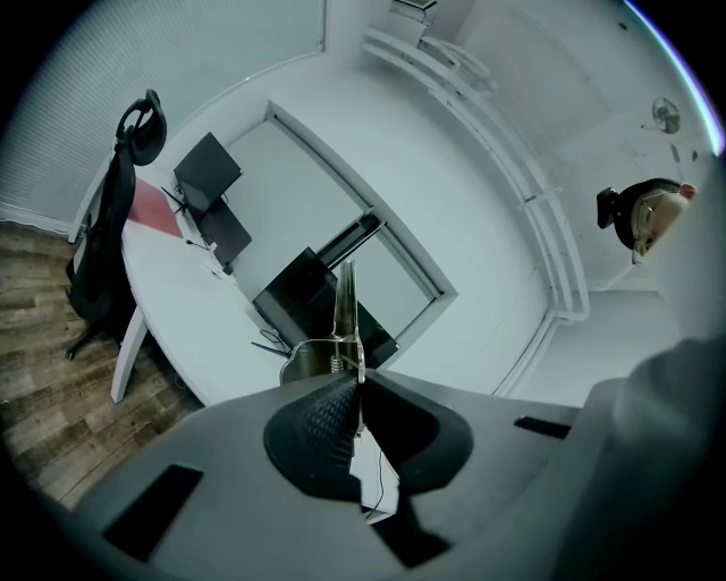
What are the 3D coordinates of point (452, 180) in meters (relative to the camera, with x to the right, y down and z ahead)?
(0.709, -0.846, 1.126)

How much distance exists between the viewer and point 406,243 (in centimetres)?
118.4

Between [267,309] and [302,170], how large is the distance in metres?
1.030

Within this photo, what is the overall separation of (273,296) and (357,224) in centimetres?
79.7

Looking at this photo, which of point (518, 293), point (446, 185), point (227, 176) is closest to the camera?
point (227, 176)

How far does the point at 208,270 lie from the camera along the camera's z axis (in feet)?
2.253

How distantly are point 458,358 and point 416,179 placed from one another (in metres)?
1.331

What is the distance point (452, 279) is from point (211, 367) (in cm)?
131.7

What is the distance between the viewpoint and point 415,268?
123.9 centimetres

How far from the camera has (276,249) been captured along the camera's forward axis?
1.046m

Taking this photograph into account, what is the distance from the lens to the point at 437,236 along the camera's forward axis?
1.084 m

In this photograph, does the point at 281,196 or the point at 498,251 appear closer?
the point at 281,196

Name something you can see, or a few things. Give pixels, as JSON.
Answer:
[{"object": "metal clip", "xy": [344, 321]}]

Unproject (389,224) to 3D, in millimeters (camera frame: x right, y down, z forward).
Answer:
(199, -460, 1171)

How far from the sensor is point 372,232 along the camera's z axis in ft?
3.919

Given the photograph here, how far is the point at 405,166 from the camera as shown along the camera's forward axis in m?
1.057

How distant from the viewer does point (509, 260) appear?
1.230 metres

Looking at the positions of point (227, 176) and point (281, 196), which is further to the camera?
point (281, 196)
